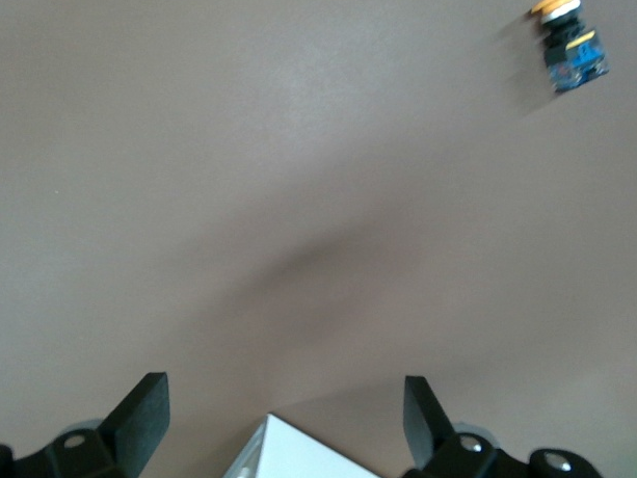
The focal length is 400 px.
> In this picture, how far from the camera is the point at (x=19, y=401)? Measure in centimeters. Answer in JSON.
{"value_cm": 47.7}
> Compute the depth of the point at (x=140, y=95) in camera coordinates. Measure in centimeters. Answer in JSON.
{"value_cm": 38.7}
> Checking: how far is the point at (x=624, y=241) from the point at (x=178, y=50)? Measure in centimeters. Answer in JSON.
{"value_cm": 48.8}
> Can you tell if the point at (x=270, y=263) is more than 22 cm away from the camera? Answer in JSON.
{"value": true}
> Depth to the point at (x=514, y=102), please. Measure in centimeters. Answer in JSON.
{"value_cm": 38.4}
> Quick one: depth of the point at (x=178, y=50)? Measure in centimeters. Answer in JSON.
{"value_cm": 37.6}
